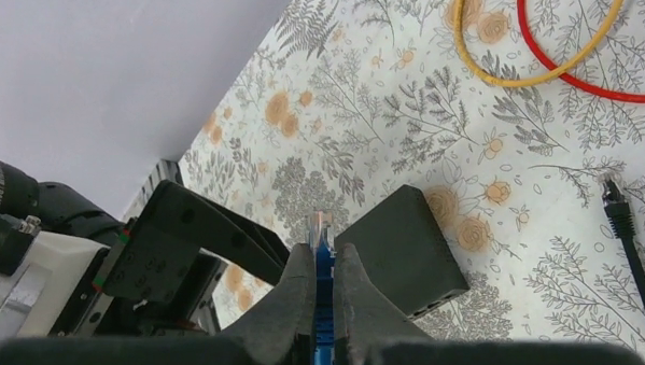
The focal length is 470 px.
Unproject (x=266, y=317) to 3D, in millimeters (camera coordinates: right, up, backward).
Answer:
(-10, -25, -86)

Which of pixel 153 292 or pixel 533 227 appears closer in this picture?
pixel 153 292

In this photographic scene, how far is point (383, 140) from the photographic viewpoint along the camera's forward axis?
0.460 m

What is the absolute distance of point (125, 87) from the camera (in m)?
0.700

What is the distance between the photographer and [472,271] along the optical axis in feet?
1.200

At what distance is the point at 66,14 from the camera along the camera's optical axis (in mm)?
594

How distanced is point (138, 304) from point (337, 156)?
0.953 ft

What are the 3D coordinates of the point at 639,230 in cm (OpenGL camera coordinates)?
(20.2, -3.1, -29.0)

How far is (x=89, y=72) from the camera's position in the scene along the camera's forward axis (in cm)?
66.1

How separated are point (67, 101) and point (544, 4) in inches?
24.87

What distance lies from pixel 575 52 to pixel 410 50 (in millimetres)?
158

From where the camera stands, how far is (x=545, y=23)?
0.364 meters

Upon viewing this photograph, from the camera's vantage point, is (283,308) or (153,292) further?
(153,292)

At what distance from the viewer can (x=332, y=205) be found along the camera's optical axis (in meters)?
0.494

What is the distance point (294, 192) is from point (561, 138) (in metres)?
0.296

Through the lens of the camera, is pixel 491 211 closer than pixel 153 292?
No

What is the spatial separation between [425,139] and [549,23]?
0.135m

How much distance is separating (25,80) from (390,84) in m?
0.502

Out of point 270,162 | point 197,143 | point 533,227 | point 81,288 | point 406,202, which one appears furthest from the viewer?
point 197,143

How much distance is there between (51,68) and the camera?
637 millimetres

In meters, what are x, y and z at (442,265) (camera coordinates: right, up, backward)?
(0.093, -0.065, -0.359)

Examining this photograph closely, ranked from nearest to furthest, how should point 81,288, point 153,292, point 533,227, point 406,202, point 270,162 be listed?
point 81,288
point 153,292
point 533,227
point 406,202
point 270,162

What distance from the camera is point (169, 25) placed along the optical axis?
654 mm
